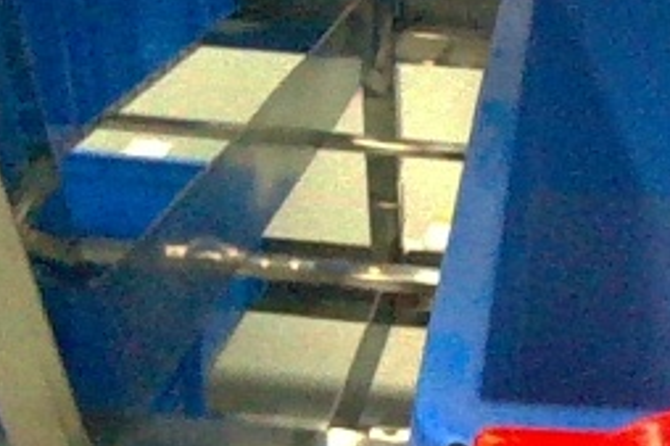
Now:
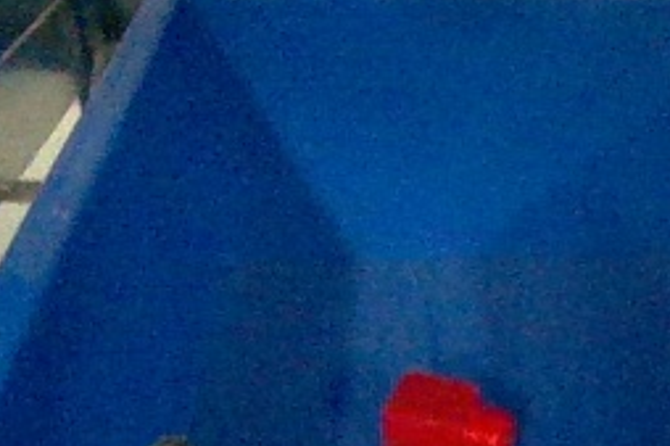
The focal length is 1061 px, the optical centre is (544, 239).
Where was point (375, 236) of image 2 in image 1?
[666, 174]
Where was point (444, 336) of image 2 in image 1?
out of view
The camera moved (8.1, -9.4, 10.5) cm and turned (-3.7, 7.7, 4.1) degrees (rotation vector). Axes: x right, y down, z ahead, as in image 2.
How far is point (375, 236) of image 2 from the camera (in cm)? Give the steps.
In image 1: (666, 174)
Lens distortion: small
With the camera's turn undone = (666, 174) rotated by (3.7, -7.7, -4.1) degrees = (516, 102)
Disparity in x = 516 - 375 = 141 px
Pixels from centre = 516 - 544 = -28 px
Depth = (focal length * move right - pixels from centre * move ahead) / disparity = (1061 * 8.1 - (-28) * 10.5) / 141 = (8594.1 - (-294)) / 141 = 8888.1 / 141 = 63.0 cm
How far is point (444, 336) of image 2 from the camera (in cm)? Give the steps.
In image 1: out of view, so can't triangulate
Depth by eye: about 58.6 cm
